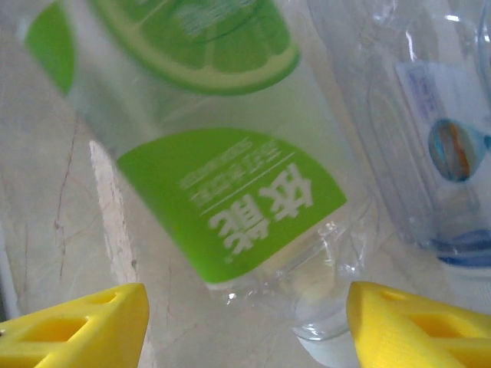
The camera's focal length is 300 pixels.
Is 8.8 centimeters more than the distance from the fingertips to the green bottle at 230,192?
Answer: yes
